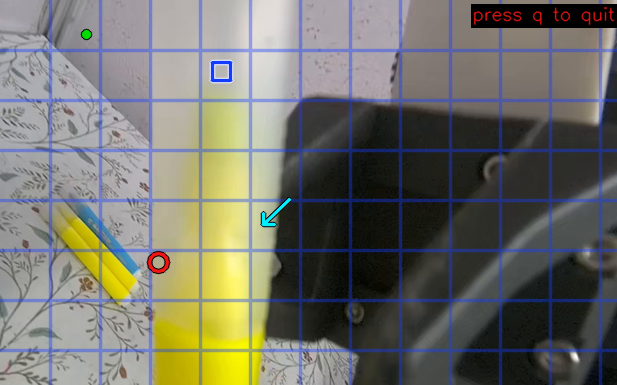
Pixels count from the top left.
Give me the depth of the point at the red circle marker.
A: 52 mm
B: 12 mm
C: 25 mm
A: 52 mm
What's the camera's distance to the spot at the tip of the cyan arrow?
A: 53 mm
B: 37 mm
A: 53 mm
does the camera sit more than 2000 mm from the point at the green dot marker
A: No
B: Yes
A: No
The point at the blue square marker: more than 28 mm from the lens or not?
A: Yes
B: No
A: Yes
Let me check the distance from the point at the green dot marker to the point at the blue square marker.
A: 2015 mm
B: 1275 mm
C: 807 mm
C: 807 mm
